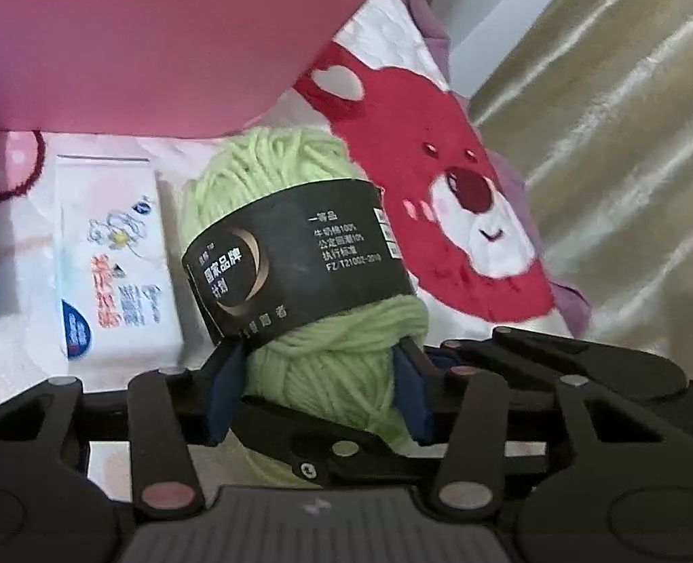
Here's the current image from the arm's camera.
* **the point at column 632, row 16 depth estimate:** 49 centimeters
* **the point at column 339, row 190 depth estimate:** 15 centimeters
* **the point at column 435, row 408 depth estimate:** 10 centimeters
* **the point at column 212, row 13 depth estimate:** 15 centimeters
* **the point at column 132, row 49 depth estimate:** 16 centimeters
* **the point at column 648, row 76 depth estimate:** 52 centimeters
